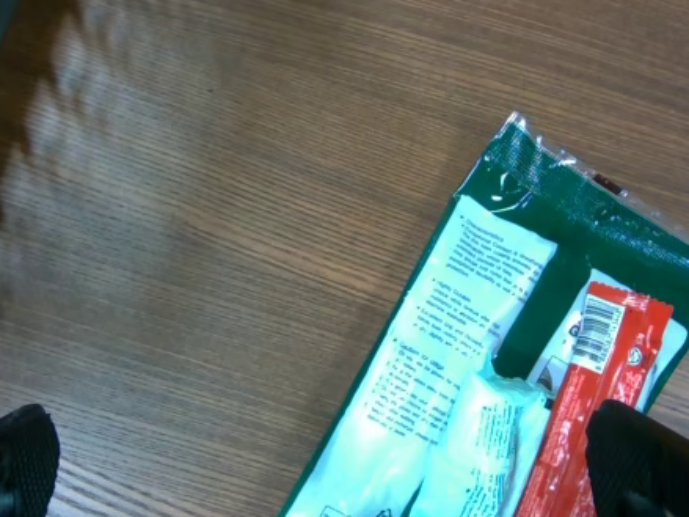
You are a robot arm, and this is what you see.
- the green packet lateral offset: 107 mm to the right
- the green packet depth: 246 mm
